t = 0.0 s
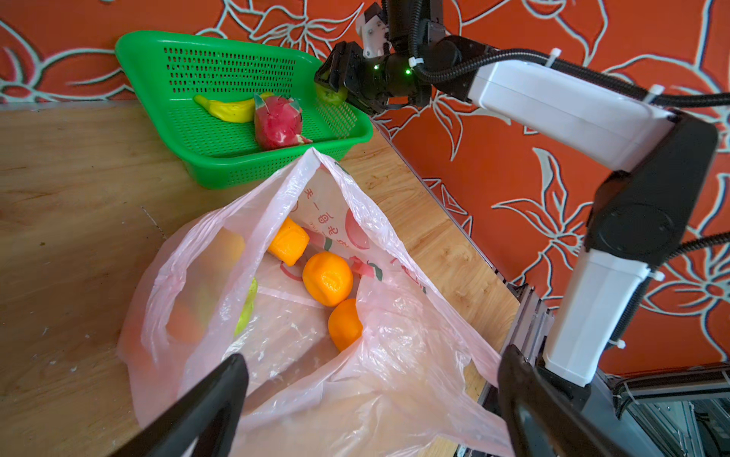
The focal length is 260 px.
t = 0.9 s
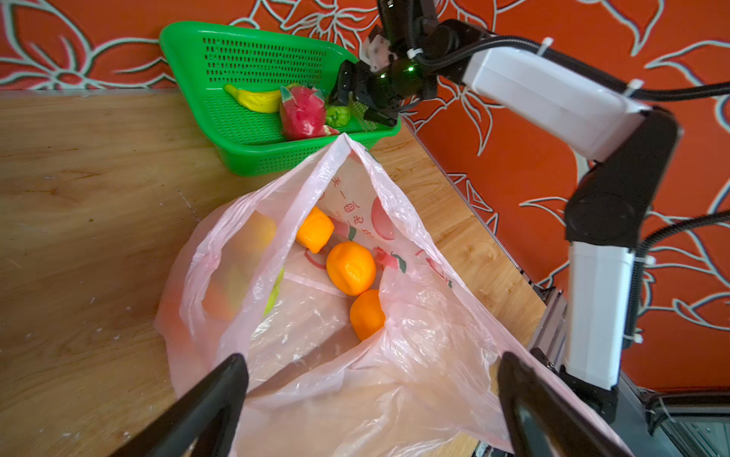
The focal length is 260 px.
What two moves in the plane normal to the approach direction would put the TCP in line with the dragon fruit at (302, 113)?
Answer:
Move the gripper 0.11 m left and 0.04 m up.
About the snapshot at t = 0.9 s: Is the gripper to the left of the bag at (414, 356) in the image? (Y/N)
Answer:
Y
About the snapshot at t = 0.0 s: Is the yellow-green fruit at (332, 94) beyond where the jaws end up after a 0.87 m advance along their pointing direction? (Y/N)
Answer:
N
